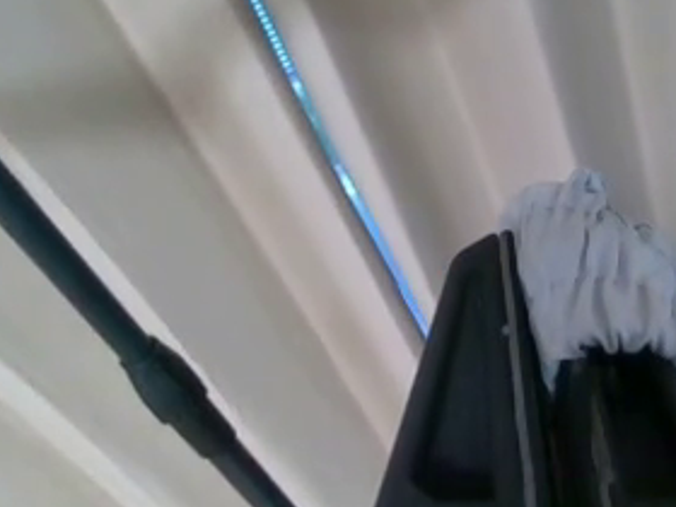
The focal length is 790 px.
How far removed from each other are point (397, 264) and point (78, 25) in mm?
351

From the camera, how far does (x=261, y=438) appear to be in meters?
0.86

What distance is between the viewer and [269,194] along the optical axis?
69.0cm

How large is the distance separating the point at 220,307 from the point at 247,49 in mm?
253

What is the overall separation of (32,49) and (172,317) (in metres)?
0.26

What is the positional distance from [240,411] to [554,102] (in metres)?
0.44

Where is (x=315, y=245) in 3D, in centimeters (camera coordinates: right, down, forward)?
(-1.7, -0.7, 73.7)

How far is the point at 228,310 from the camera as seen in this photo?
748mm

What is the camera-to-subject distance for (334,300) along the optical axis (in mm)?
794

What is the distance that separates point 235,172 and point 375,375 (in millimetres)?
325

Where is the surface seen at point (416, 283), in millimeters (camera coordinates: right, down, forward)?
(82, 31, 791)

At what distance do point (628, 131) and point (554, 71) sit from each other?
0.12m

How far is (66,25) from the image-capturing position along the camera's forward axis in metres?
0.56

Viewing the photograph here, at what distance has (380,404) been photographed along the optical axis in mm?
929

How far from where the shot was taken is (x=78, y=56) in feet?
1.89

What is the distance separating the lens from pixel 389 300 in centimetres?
80.6

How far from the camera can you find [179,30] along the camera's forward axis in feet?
1.90

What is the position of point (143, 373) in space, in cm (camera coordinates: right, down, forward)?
(-10.7, 6.8, 46.2)
